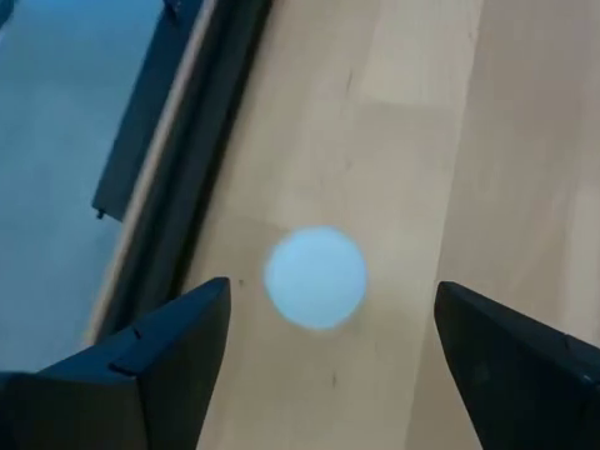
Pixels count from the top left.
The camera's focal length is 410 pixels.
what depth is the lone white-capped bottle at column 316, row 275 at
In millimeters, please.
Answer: approximately 106mm
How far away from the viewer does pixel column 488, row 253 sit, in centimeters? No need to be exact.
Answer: approximately 16cm
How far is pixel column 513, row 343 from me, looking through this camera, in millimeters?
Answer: approximately 71mm
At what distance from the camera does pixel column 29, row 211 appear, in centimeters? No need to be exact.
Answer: approximately 110cm
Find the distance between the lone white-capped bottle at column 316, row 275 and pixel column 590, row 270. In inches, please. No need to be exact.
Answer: approximately 5in
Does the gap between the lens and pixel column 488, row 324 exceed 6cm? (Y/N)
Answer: Y
